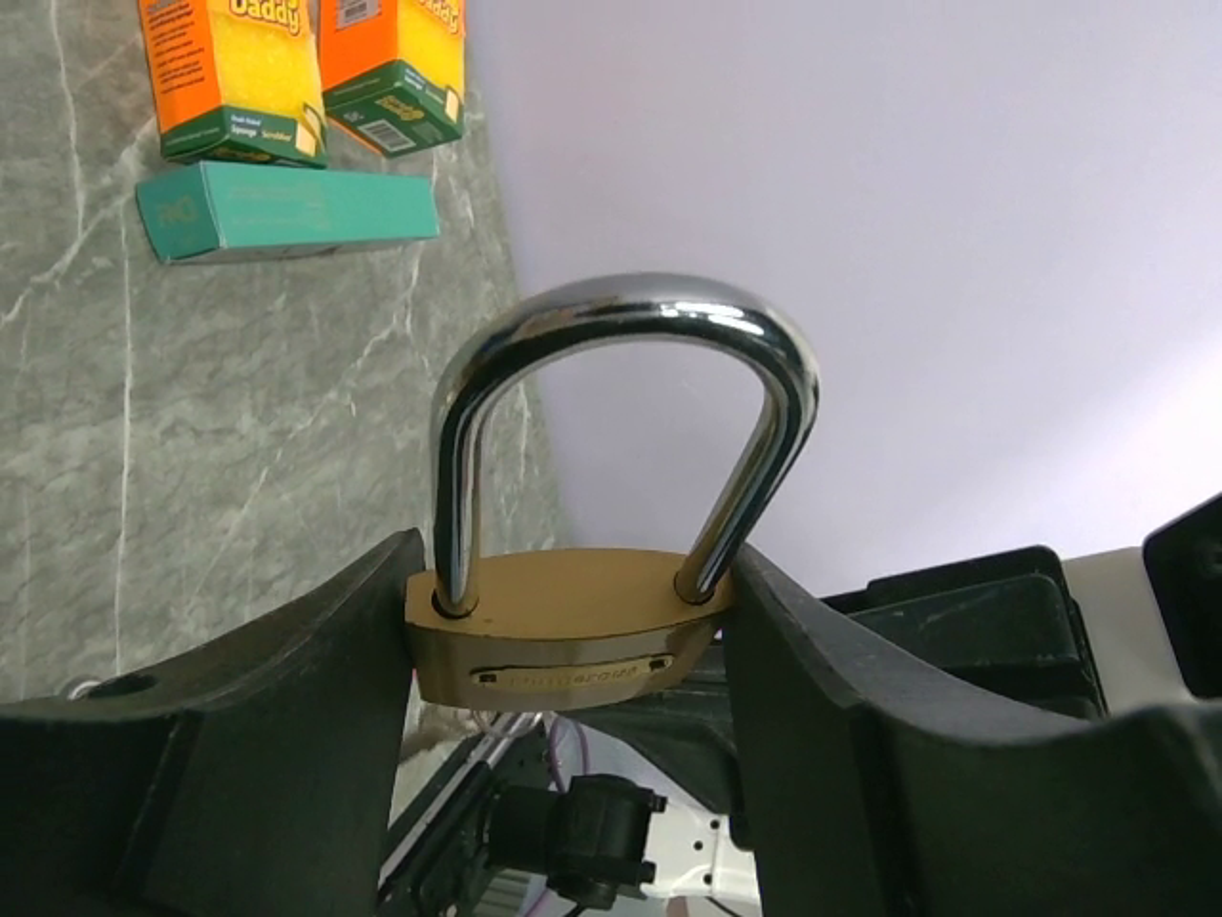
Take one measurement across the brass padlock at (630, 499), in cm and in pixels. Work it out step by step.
Real span ≈ 4.8 cm
Edges: (433, 471), (756, 518)
Span in the image = sqrt((756 - 433)^2 + (518 - 471)^2) = 326 px
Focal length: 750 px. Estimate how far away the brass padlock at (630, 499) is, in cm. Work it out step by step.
Depth = focal length * real span / span in the image = 750 * 4.8 / 326 = 11.0 cm
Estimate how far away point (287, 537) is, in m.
0.443
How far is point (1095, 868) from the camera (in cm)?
3.8
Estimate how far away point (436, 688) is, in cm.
12.8
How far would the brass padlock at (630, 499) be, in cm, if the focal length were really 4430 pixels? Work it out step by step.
Depth = focal length * real span / span in the image = 4430 * 4.8 / 326 = 65.2 cm
